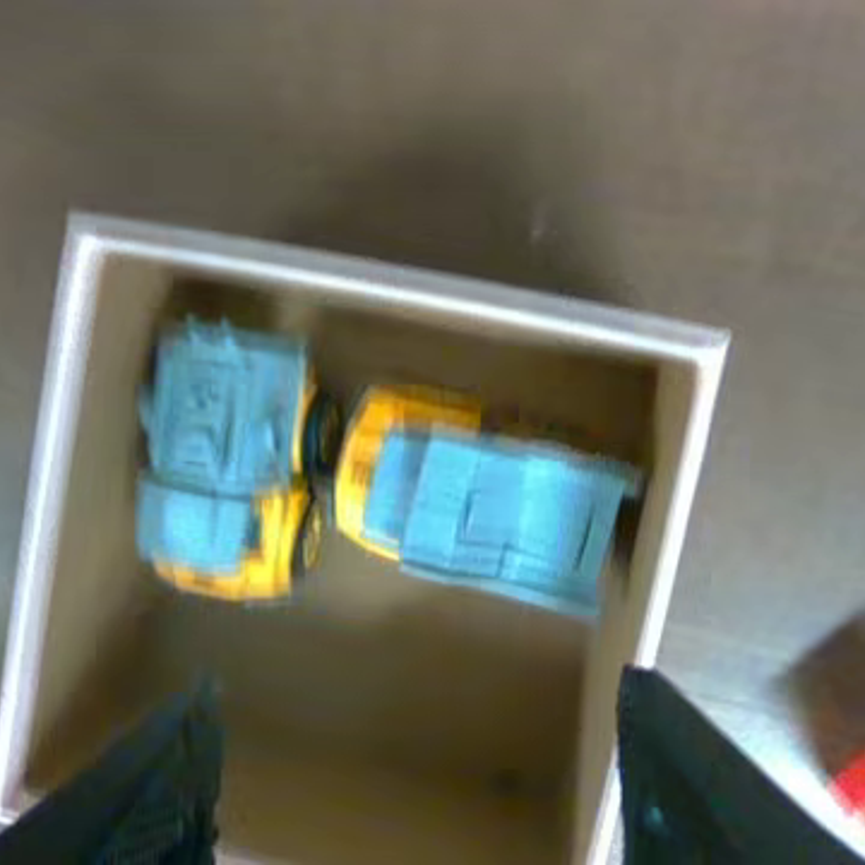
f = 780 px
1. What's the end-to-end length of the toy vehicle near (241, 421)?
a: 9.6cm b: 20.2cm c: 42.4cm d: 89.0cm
a
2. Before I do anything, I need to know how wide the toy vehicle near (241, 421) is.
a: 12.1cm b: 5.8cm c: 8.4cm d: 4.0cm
b
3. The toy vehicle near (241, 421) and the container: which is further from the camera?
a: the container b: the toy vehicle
a
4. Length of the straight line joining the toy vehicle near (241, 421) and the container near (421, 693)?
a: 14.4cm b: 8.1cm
a
